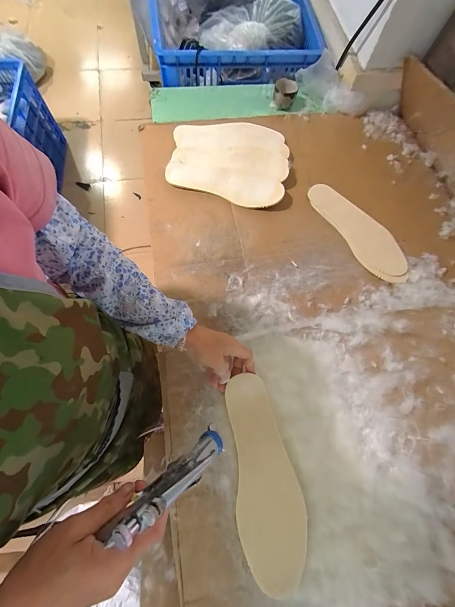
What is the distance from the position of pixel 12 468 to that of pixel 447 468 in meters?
0.522

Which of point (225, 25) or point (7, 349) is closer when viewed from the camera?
point (7, 349)

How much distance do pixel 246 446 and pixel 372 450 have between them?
194 millimetres

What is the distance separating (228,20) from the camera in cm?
79.3

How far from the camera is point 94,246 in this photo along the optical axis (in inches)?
12.76

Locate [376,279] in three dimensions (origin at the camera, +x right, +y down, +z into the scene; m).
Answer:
(0.311, -0.051, 0.544)

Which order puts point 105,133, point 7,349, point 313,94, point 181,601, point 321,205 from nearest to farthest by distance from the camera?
point 7,349, point 181,601, point 321,205, point 313,94, point 105,133

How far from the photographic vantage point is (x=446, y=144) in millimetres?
626

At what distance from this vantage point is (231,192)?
1.950ft

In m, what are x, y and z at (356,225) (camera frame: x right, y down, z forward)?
(0.288, -0.174, 0.579)

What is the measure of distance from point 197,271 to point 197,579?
473 mm

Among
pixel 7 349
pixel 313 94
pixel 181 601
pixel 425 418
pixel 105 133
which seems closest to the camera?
pixel 7 349

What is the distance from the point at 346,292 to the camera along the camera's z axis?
0.529m

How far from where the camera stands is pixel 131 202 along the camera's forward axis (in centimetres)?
148.5

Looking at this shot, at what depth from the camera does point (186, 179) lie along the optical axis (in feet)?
1.970

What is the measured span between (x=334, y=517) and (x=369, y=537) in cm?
5.3

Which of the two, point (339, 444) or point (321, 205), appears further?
point (321, 205)

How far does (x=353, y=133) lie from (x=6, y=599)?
0.973 metres

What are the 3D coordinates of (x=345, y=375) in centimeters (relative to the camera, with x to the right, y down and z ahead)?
(19.5, 11.9, 43.1)

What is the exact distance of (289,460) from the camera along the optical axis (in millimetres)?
389

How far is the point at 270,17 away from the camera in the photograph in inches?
29.60

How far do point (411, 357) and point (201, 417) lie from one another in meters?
0.346

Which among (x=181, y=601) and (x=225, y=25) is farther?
(x=225, y=25)
